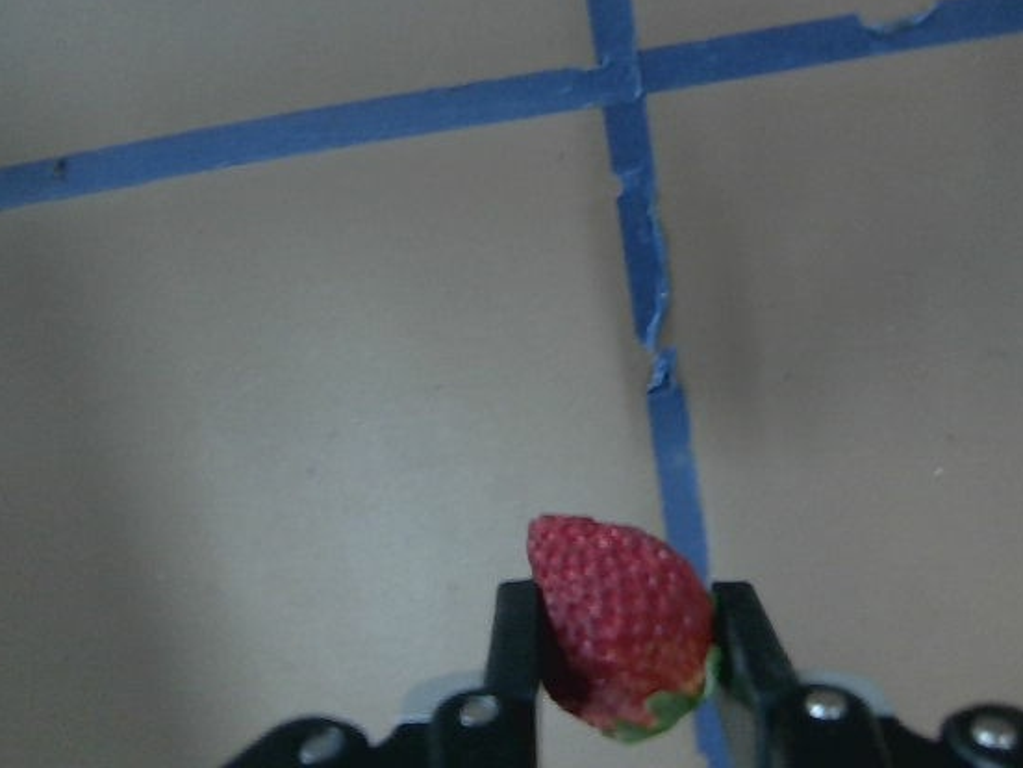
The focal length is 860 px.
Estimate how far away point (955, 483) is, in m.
0.20
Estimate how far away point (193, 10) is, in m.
0.20
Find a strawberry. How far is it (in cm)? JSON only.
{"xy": [629, 661], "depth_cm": 13.6}
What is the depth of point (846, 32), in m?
0.19
